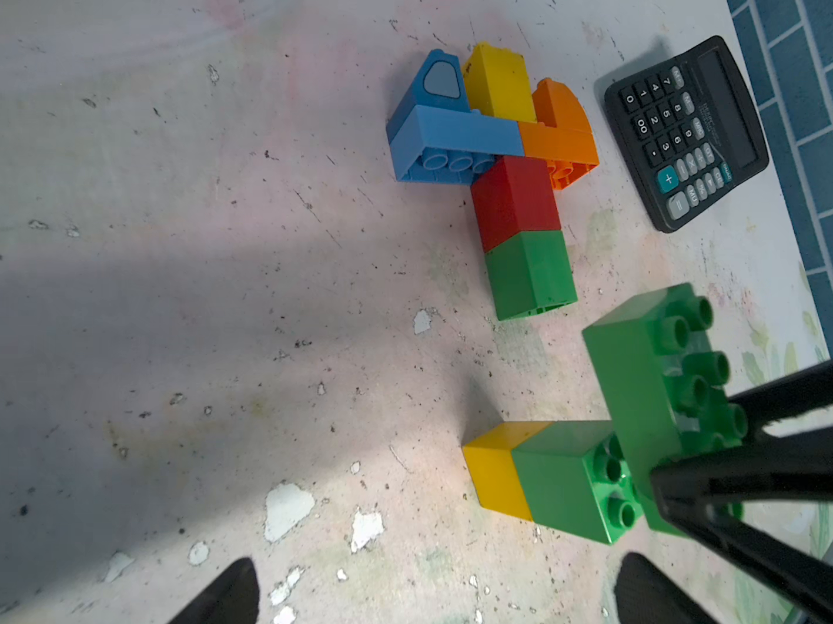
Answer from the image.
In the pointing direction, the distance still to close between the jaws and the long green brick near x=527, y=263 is 5.3 inches.
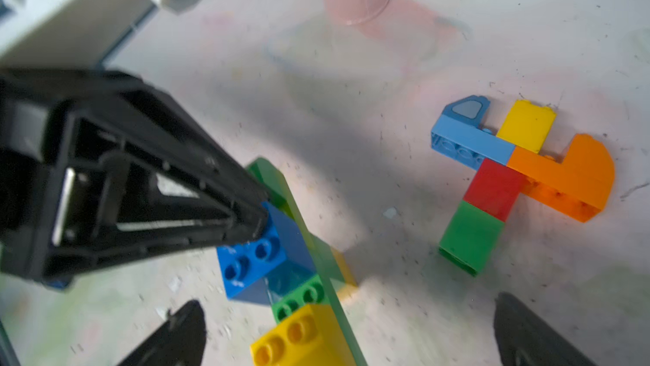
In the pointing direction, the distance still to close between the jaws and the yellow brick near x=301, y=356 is 0.2 inches.
